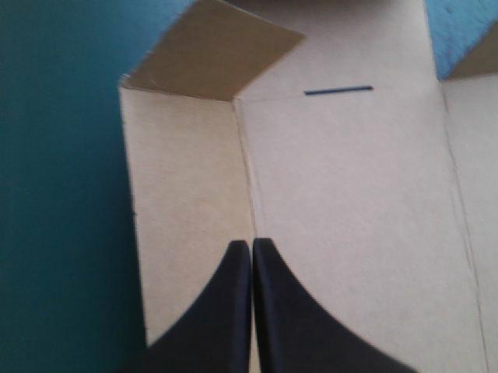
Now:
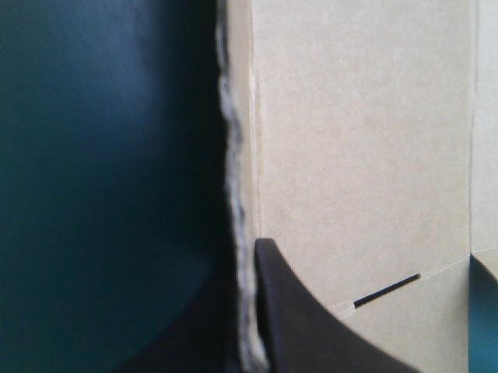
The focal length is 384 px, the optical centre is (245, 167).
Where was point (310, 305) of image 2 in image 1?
on the gripper
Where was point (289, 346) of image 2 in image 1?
on the gripper
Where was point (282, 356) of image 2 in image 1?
on the gripper
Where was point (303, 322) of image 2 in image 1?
on the gripper
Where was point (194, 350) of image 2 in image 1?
on the gripper
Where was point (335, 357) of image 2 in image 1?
on the gripper
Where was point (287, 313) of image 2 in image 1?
on the gripper
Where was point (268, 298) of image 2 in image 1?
on the gripper
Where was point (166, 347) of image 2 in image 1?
on the gripper
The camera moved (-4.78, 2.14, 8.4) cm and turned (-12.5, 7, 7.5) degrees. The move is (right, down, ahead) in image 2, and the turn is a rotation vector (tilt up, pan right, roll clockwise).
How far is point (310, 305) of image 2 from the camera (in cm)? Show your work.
Same point in image 1: it moves with the camera, so can't triangulate
Depth by eye ≈ 8.0 cm
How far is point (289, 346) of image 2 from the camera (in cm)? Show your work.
Same point in image 1: it moves with the camera, so can't triangulate
Depth by eye ≈ 6.5 cm
